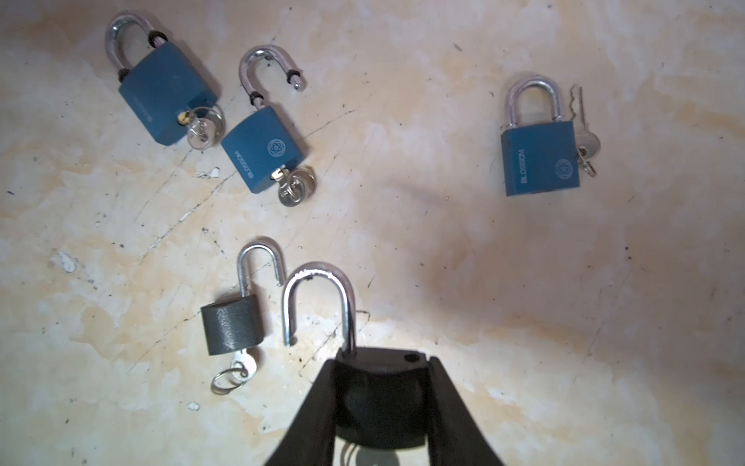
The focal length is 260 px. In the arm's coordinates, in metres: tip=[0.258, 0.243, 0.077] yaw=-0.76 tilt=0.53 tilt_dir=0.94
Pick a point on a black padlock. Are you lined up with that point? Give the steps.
Black padlock: at (379, 399)
Going straight down, the gripper lands at: (374, 377)
Gap right in the image ≈ 0.003 m
Gap up in the image ≈ 0.000 m
Image right, in the arm's axes = (cos(yaw), sin(yaw)) = (cos(-0.76), sin(-0.76)) = (0.725, -0.689)
Image up, in the arm's axes = (-sin(yaw), cos(yaw)) = (0.689, 0.725)
Move = gap right × image right + gap up × image up = 0.003 × (0.725, -0.689) + 0.000 × (0.689, 0.725) = (0.002, -0.002) m
Goal = tip + move = (0.258, 0.243) + (0.002, -0.002) = (0.260, 0.241) m
Length of the move = √(0.002² + (-0.002)²) = 0.003 m
Lined up (within 0.02 m)? 0.003 < 0.02, so yes
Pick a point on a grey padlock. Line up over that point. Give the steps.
Grey padlock: at (231, 329)
Going straight down, the gripper lands at: (374, 377)
Gap right in the image ≈ -0.089 m
Gap up in the image ≈ -0.002 m
Image right, in the arm's axes = (cos(yaw), sin(yaw)) = (cos(-0.76), sin(-0.76)) = (0.725, -0.689)
Image up, in the arm's axes = (-sin(yaw), cos(yaw)) = (0.689, 0.725)
Move = gap right × image right + gap up × image up = -0.089 × (0.725, -0.689) + (-0.002) × (0.689, 0.725) = (-0.066, 0.060) m
Goal = tip + move = (0.258, 0.243) + (-0.066, 0.060) = (0.192, 0.303) m
Length of the move = √((-0.066)² + 0.060²) = 0.089 m
Lined up before the move (within 0.02 m)? 0.089 ≥ 0.02, so no
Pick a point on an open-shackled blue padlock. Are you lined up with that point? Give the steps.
Open-shackled blue padlock: at (262, 158)
Going straight down, the gripper lands at: (374, 377)
Gap right in the image ≈ -0.068 m
Gap up in the image ≈ 0.092 m
Image right, in the arm's axes = (cos(yaw), sin(yaw)) = (cos(-0.76), sin(-0.76)) = (0.725, -0.689)
Image up, in the arm's axes = (-sin(yaw), cos(yaw)) = (0.689, 0.725)
Move = gap right × image right + gap up × image up = -0.068 × (0.725, -0.689) + 0.092 × (0.689, 0.725) = (0.014, 0.114) m
Goal = tip + move = (0.258, 0.243) + (0.014, 0.114) = (0.272, 0.357) m
Length of the move = √(0.014² + 0.114²) = 0.115 m
Lined up (within 0.02 m)? 0.115 ≥ 0.02, so no
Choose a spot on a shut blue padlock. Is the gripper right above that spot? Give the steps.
Shut blue padlock: at (165, 96)
Going straight down, the gripper lands at: (374, 377)
Gap right in the image ≈ -0.128 m
Gap up in the image ≈ 0.127 m
Image right, in the arm's axes = (cos(yaw), sin(yaw)) = (cos(-0.76), sin(-0.76)) = (0.725, -0.689)
Image up, in the arm's axes = (-sin(yaw), cos(yaw)) = (0.689, 0.725)
Move = gap right × image right + gap up × image up = -0.128 × (0.725, -0.689) + 0.127 × (0.689, 0.725) = (-0.005, 0.180) m
Goal = tip + move = (0.258, 0.243) + (-0.005, 0.180) = (0.253, 0.423) m
Length of the move = √((-0.005)² + 0.180²) = 0.180 m
Lined up (within 0.02 m)? 0.180 ≥ 0.02, so no
